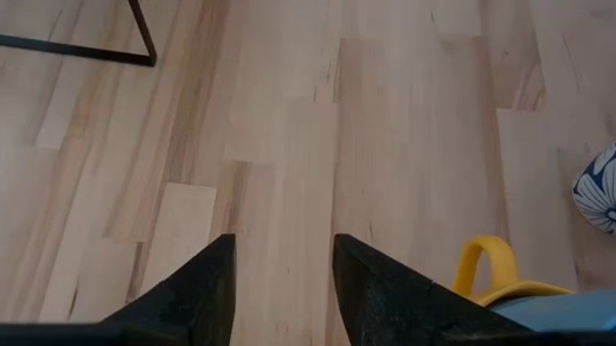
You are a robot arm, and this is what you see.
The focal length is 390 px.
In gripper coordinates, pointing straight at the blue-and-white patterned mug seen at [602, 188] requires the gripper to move down.
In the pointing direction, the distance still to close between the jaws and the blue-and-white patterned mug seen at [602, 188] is 16.4 cm.
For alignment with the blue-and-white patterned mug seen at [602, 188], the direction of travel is right.
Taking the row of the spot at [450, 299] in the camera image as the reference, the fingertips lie above it.
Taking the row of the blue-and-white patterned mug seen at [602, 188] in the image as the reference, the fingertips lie below it.
